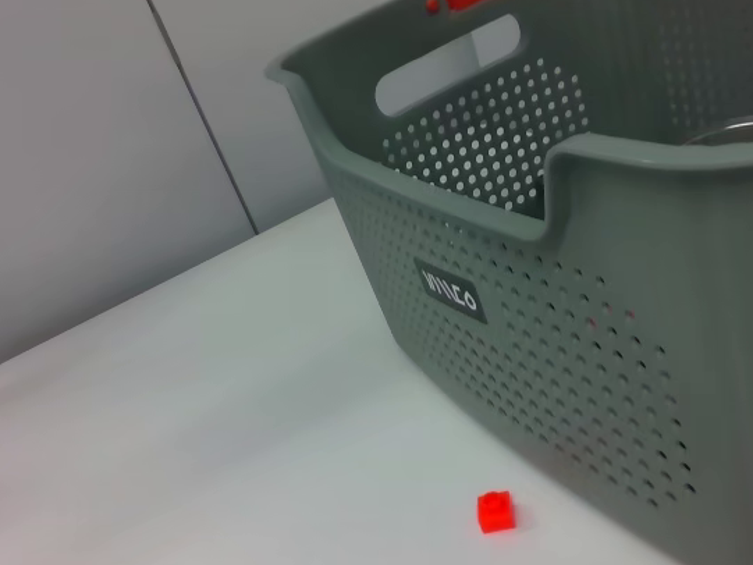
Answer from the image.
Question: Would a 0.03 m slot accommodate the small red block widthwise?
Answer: yep

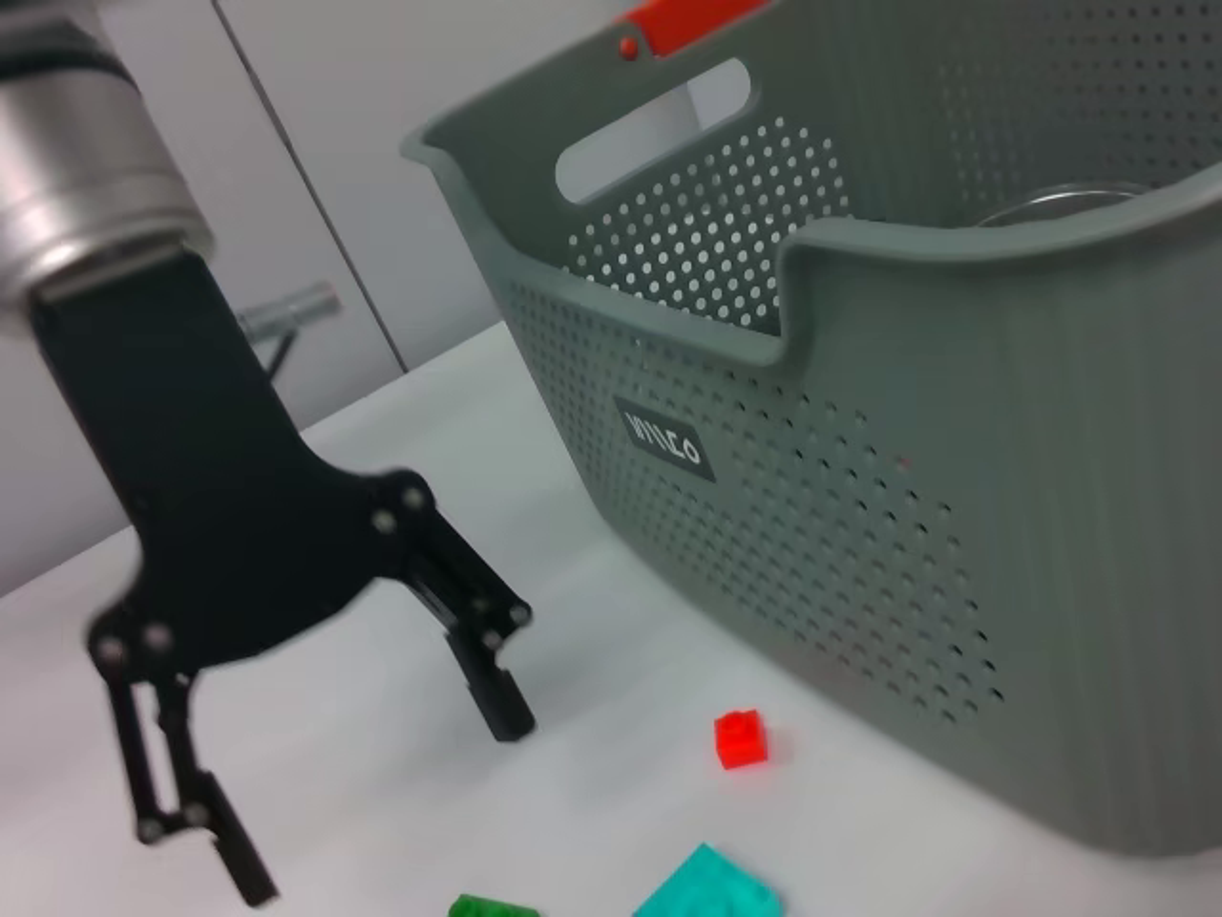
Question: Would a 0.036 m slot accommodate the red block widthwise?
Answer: yep

